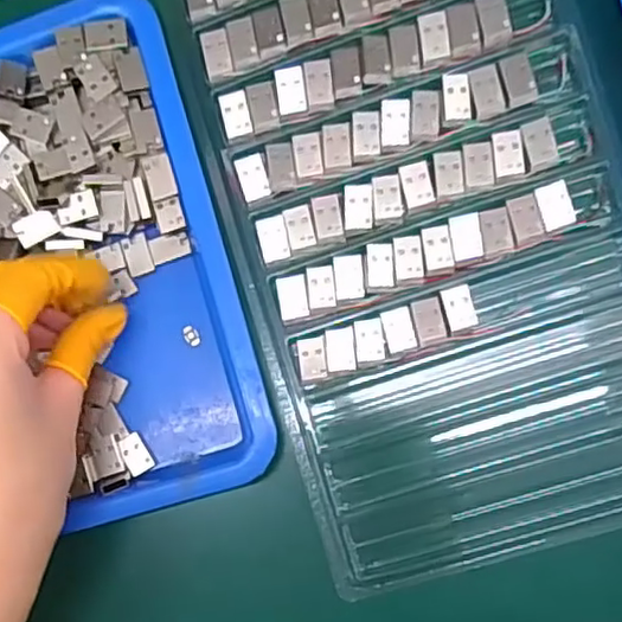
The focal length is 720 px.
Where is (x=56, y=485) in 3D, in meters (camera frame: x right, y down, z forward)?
(-0.098, 0.067, 0.262)

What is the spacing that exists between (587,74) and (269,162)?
13.5 centimetres

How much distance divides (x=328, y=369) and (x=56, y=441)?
12.1cm

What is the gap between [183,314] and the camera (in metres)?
0.329

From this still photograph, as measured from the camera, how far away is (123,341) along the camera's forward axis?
32.6 centimetres

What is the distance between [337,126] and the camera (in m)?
0.337

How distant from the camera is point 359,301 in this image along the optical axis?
12.80 inches

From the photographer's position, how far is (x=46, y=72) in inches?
12.91

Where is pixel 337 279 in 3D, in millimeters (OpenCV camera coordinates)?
(10, -11, 325)

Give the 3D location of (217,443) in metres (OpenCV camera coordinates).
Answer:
(-0.043, 0.061, 0.321)

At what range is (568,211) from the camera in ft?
1.070

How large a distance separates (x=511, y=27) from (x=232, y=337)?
0.566 ft

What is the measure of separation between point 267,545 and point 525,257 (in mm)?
168

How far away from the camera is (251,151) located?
1.101 ft

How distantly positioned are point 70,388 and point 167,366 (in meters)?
0.057

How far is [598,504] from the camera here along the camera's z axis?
12.47 inches

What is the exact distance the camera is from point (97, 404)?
316 millimetres
